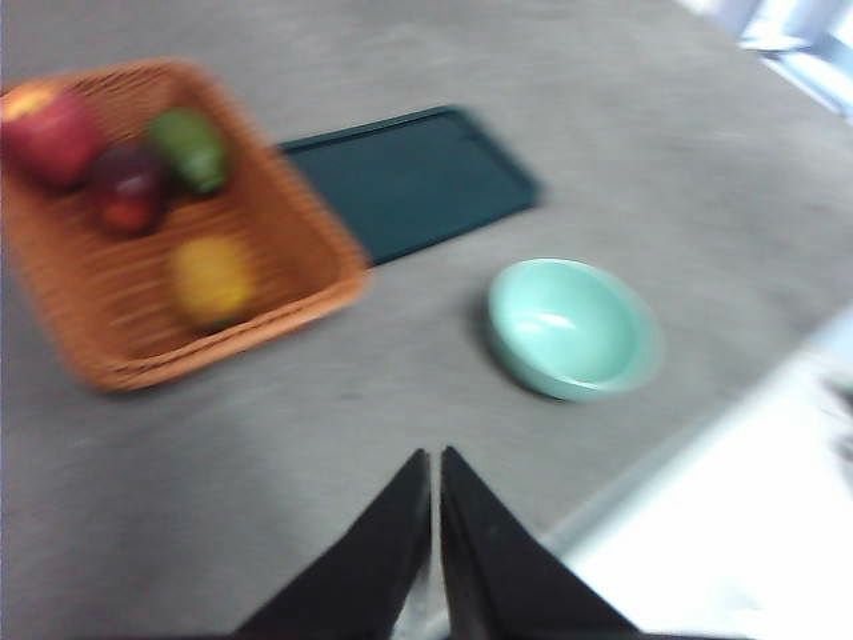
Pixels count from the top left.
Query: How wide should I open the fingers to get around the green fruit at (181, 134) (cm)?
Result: It measures about 4.7 cm.
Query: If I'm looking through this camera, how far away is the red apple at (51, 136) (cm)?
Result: 42.3 cm from the camera.
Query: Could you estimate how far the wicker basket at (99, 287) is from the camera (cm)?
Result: Maybe 42.5 cm.
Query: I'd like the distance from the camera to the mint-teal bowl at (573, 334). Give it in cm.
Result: About 49.8 cm.
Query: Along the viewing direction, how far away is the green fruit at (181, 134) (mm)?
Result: Depth: 463 mm.
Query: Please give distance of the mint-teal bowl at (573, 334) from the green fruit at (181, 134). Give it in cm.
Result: Close to 34.5 cm.
